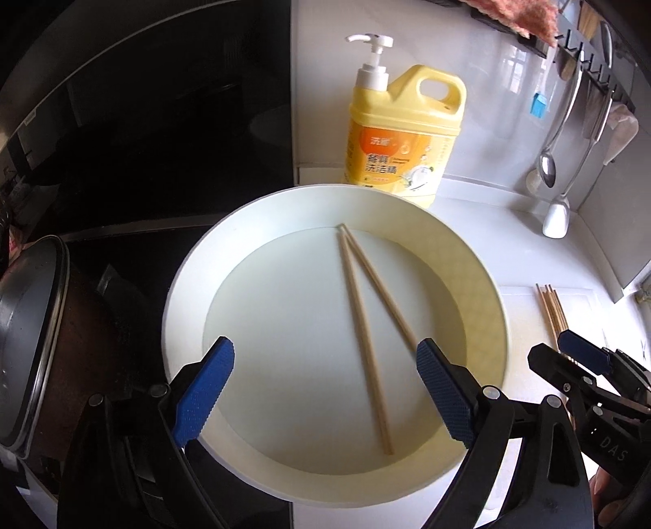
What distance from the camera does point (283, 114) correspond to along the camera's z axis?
22.5 cm

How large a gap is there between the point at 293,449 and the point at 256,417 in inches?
1.54

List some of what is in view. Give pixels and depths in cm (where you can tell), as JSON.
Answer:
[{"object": "white bowl", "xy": [183, 285], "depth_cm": 18.6}, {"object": "pot lid", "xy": [29, 325]}]

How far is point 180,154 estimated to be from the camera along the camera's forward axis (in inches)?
9.66

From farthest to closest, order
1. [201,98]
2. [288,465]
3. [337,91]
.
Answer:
1. [337,91]
2. [201,98]
3. [288,465]

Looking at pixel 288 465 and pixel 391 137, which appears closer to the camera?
pixel 288 465

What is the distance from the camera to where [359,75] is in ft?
0.656

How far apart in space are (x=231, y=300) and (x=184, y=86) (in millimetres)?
240

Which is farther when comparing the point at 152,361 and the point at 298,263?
the point at 298,263

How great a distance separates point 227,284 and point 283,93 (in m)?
0.208

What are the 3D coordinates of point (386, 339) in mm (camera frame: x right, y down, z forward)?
(56, 62, 218)

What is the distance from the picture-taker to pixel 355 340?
0.217 metres

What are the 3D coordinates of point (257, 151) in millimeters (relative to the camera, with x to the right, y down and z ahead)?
(-80, -140, 260)

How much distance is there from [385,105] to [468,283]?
0.203 meters

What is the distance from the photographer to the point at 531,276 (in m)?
0.301

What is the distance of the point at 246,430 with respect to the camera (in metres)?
0.164

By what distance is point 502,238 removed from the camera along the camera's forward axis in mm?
349

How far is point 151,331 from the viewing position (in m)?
0.184
